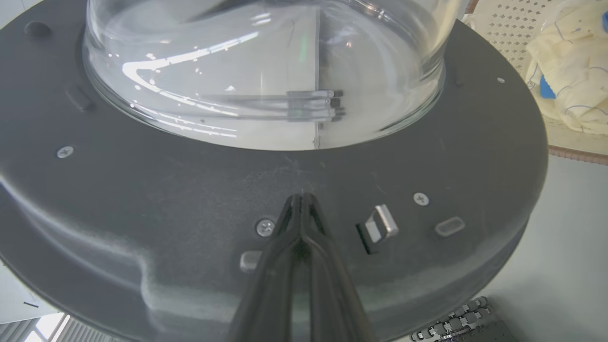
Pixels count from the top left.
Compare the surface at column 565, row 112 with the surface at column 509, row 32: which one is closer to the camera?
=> surface at column 565, row 112
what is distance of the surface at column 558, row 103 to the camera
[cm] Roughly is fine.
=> 29
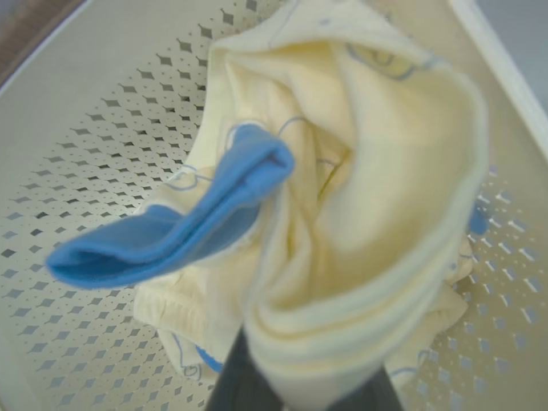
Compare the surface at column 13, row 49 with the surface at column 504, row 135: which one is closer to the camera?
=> surface at column 504, row 135
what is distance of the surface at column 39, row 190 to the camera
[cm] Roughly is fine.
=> 19
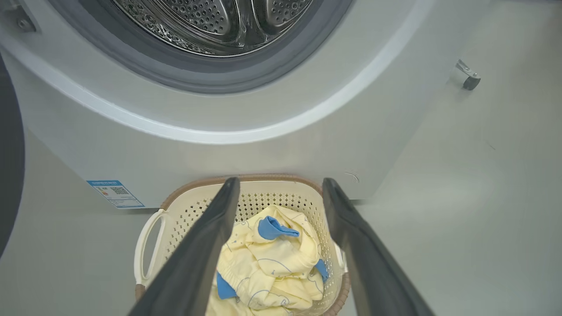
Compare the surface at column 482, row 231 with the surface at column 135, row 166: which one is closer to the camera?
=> surface at column 135, row 166
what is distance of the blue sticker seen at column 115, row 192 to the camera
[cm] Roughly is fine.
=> 41
